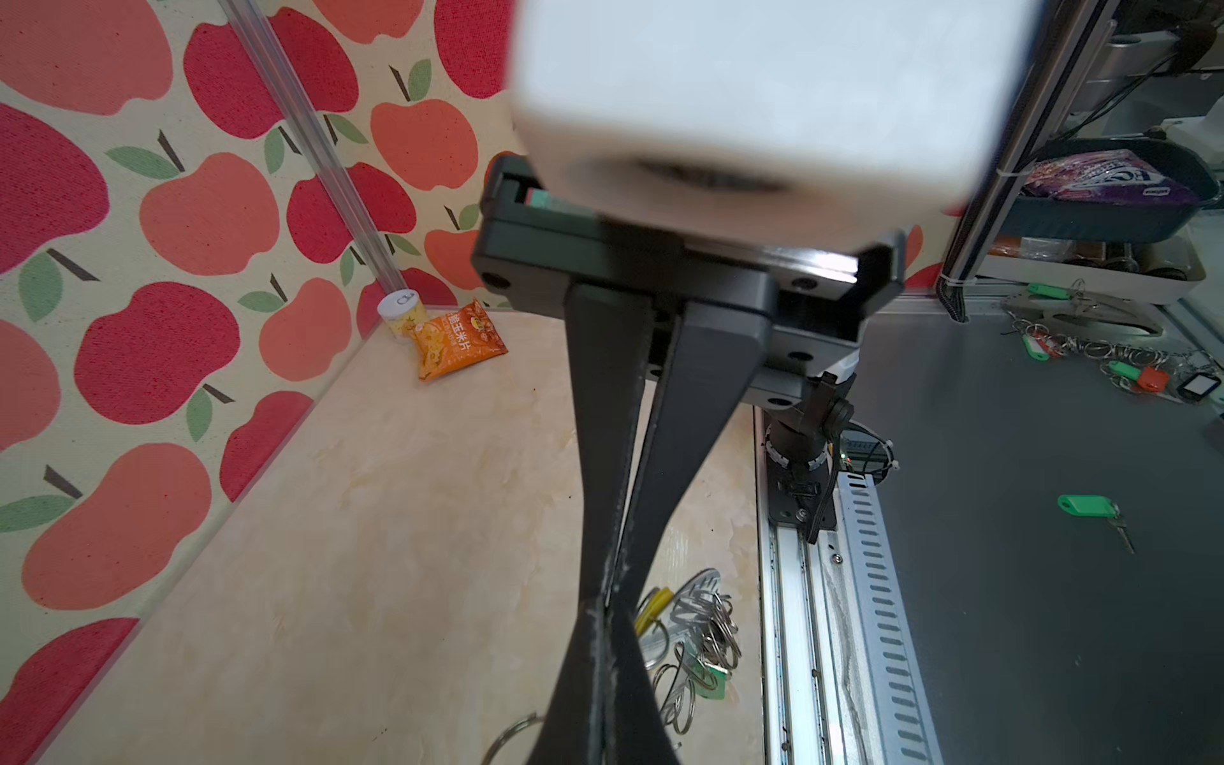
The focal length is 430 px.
To correct an aim that landed on the green tag at column 1085, row 505 when the orange snack packet at column 456, row 338 was the target, which way in the image should it move, left or right?

left

If a reach ended at the orange snack packet at column 456, row 338 instead of the green tag at column 1085, row 505, which way must the arm go to fix it, right or left?

right

If your eyes travel down the frame, which of the green tag at column 1085, row 505 or the orange snack packet at column 456, row 338 is the final one they meet?

the green tag

